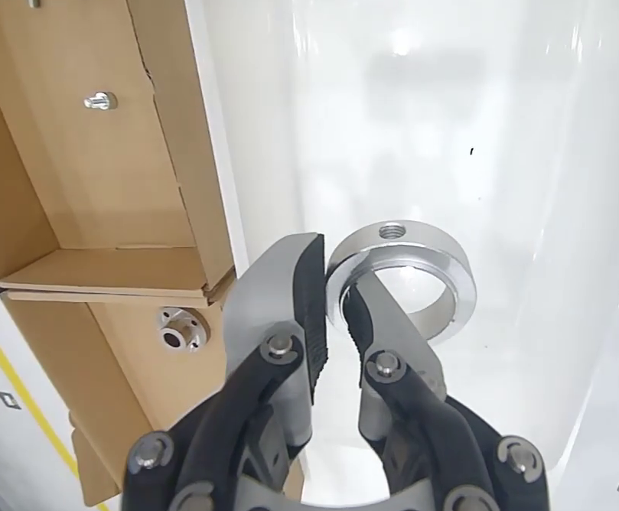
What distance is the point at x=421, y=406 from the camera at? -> 3 inches.
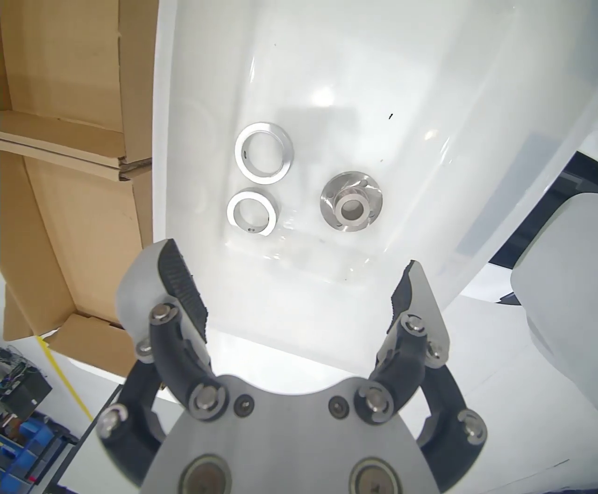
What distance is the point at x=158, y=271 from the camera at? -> 4 inches.
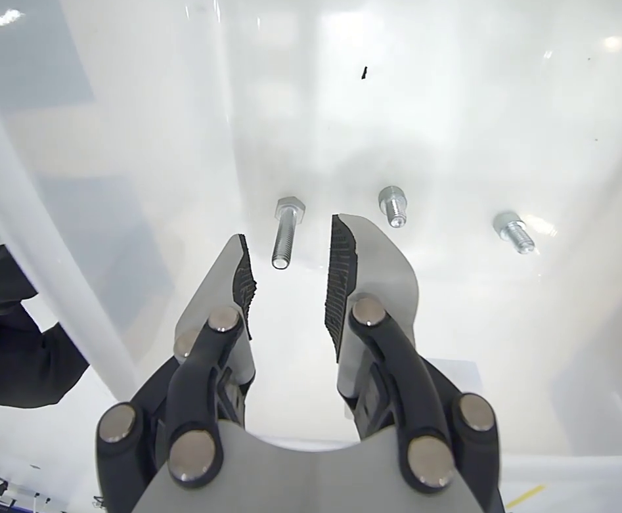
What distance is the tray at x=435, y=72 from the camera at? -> 4 inches.
